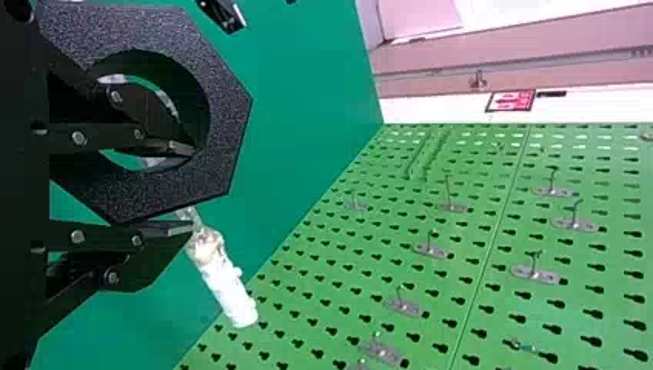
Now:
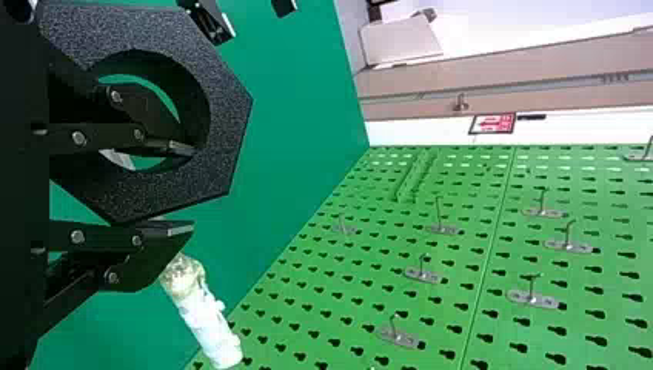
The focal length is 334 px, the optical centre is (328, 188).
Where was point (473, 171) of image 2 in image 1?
[486, 150]
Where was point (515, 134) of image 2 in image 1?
[532, 112]
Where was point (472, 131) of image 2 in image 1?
[488, 109]
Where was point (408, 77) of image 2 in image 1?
[426, 53]
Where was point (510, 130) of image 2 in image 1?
[528, 107]
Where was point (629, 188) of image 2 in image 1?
[643, 168]
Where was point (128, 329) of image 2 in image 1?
[156, 293]
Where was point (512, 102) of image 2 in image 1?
[532, 78]
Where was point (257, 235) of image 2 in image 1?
[273, 210]
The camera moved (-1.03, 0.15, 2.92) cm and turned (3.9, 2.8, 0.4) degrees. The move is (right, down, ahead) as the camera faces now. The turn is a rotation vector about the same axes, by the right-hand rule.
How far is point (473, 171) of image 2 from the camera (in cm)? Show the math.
Same point in image 1: (486, 150)
Lens distortion: small
Without the rotation = (486, 150) rotated by (-3.9, -2.8, -0.4) degrees = (465, 172)
Parallax in x = 465 - 473 = -8 px, too small to triangulate
Estimated depth ≈ 96.5 cm
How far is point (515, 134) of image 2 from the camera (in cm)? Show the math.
Same point in image 1: (532, 112)
Lens distortion: small
Without the rotation = (532, 112) rotated by (-3.9, -2.8, -0.4) degrees = (507, 136)
Parallax in x = 507 - 515 = -8 px, too small to triangulate
Estimated depth ≈ 127.2 cm
